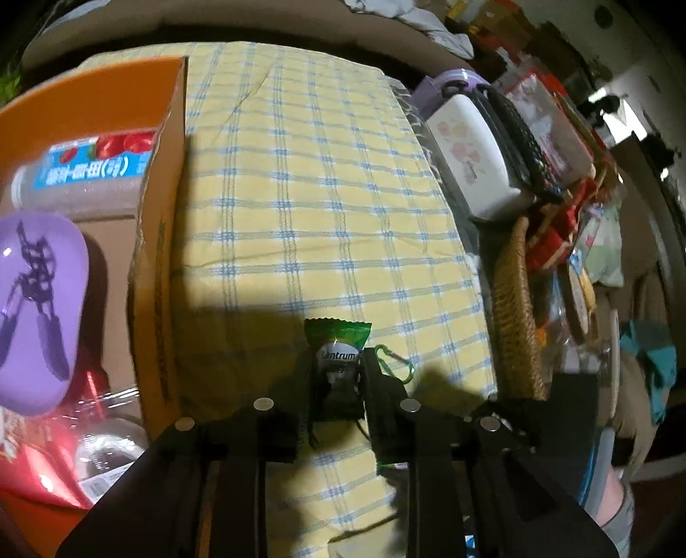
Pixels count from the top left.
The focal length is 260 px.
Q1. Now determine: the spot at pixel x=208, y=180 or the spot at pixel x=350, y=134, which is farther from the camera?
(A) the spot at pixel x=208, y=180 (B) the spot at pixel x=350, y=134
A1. B

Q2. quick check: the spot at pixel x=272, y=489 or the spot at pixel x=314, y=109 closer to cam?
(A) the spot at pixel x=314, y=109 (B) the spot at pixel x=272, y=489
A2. B

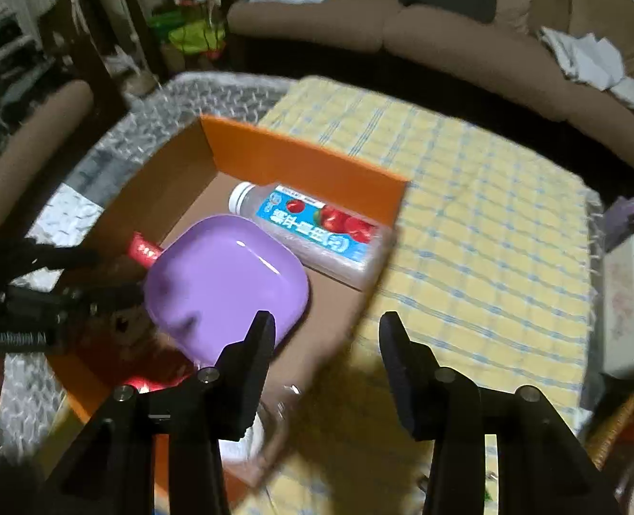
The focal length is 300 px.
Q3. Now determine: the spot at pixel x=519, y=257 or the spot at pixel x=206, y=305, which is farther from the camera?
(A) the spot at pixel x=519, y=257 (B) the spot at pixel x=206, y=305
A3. A

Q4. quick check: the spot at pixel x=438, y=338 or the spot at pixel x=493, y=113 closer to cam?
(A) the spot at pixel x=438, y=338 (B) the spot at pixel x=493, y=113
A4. A

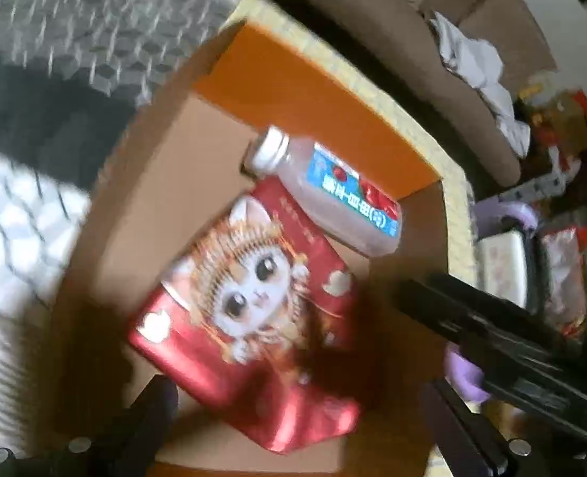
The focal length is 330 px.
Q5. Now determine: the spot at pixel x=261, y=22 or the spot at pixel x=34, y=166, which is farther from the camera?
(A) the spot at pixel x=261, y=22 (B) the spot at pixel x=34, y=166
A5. A

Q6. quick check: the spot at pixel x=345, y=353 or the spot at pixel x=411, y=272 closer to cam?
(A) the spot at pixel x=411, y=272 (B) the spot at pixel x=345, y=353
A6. B

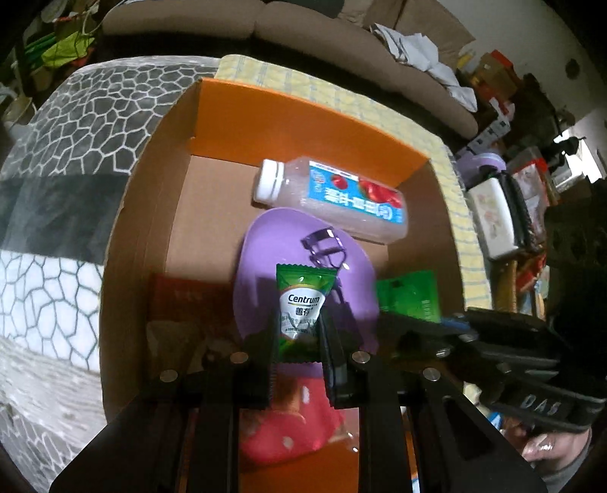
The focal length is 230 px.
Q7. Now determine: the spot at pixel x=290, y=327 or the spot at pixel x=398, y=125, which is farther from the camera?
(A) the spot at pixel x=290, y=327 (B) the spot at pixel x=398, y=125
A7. B

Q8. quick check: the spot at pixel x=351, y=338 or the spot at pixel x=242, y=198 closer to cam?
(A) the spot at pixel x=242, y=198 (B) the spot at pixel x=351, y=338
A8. B

